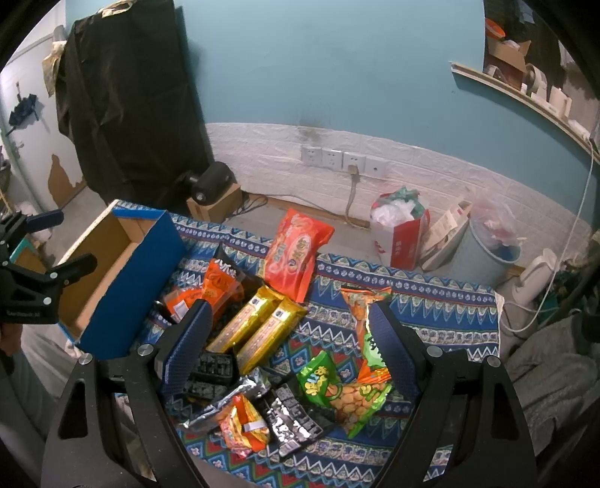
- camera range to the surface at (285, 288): 0.38 metres
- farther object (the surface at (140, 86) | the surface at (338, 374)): the surface at (140, 86)
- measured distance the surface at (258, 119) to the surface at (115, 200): 0.64 metres
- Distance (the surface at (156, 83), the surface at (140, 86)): 0.07 metres
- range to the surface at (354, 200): 0.92 metres
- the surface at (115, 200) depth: 0.65 metres
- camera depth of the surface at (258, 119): 0.84 metres
